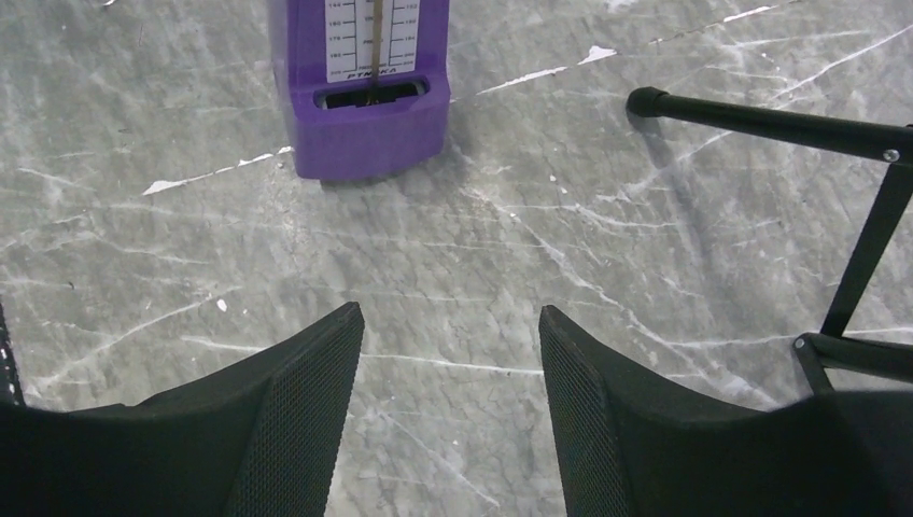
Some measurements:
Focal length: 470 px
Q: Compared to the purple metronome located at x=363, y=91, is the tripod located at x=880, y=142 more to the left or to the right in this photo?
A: right
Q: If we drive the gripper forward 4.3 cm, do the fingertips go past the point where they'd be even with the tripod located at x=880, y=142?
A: no
